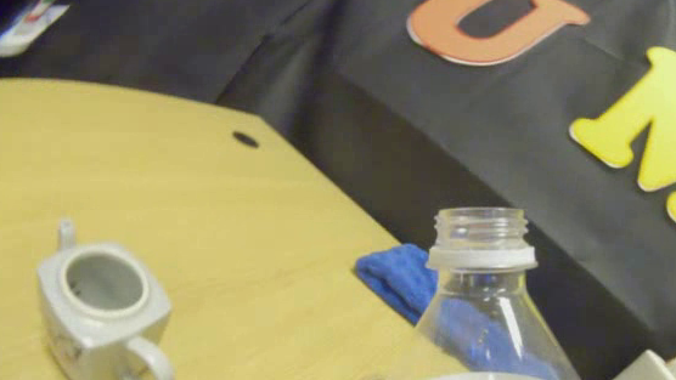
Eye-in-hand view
point (493, 125) depth (from camera)	23.1 inches
Euclidean distance point (179, 350) to point (449, 306)	8.0 inches
point (449, 306) depth from viewpoint	4.0 inches
depth reading for point (454, 198)	23.2 inches
camera-to-point (227, 125) distance	30.1 inches
